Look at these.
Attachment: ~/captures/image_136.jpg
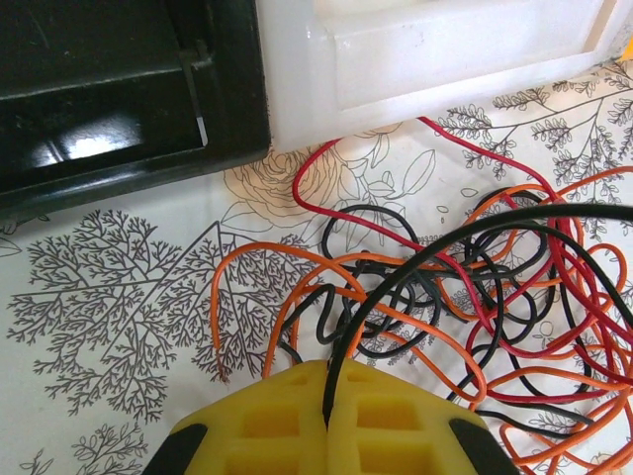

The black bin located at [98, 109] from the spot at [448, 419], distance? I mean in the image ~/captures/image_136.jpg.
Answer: 0.086 meters.
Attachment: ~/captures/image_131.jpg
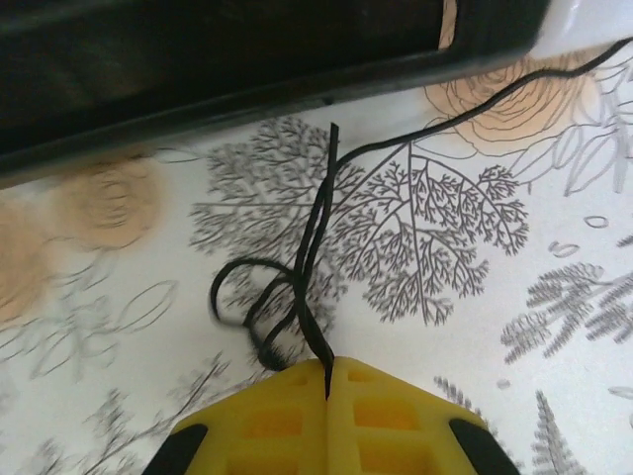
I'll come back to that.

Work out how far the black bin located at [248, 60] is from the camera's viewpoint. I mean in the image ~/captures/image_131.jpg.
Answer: 0.060 meters.
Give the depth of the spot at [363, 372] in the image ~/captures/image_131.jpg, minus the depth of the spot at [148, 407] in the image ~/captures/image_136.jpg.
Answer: -0.024 meters.
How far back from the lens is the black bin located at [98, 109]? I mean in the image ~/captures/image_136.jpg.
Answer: 0.075 meters.
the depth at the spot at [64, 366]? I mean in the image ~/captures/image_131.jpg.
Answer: 0.108 meters.
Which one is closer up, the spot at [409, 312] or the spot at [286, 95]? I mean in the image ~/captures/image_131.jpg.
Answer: The spot at [286, 95].
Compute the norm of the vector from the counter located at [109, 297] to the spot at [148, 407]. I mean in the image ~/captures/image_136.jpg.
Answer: 0.033 meters.
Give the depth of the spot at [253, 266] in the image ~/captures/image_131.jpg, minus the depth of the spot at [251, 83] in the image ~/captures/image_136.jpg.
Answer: 0.021 meters.
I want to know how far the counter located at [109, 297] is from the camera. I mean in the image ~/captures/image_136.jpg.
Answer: 0.108 meters.
